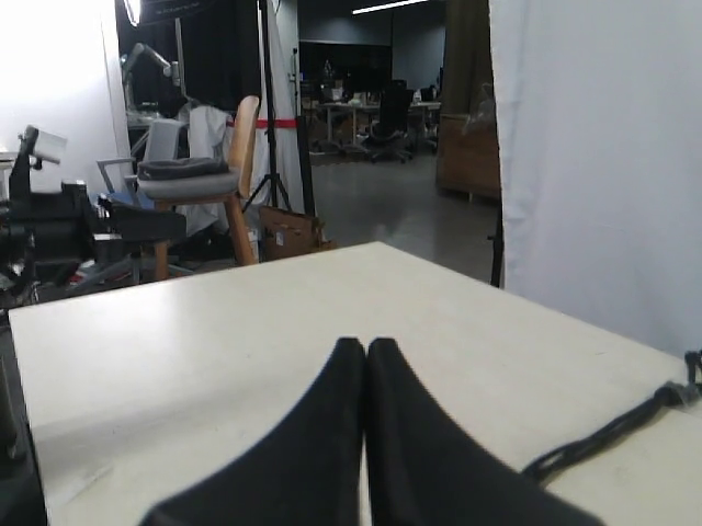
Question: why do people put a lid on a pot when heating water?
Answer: It traps heat and steam so the water boils faster.

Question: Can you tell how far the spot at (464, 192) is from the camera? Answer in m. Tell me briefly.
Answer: Around 4.92 metres.

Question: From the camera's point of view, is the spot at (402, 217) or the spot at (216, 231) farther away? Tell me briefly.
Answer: That's the spot at (402, 217).

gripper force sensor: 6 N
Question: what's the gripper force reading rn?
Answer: 6 N

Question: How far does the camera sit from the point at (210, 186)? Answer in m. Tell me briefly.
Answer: I'd say 2.01 metres.

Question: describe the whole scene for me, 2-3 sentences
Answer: A pale tabletop fills most of the view, with dark gripper fingers at the bottom edge and a black cable-like item on the right. Another dark robotic arm or gripper reaches in from the left. Behind the table are chairs, white curtains, a tripod-like stand and a dim office area with desks.

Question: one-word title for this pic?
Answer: Workspace

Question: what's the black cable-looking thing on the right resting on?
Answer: On the pale tabletop

